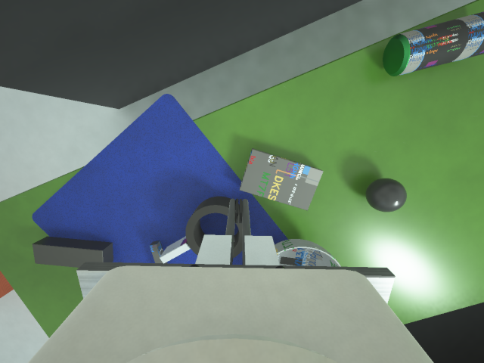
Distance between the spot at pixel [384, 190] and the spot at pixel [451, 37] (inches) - 8.4 inches
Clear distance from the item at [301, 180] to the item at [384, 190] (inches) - 3.2 inches
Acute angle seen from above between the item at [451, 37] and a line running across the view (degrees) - 13 degrees
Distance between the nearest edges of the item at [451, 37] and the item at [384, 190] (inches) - 6.1 inches
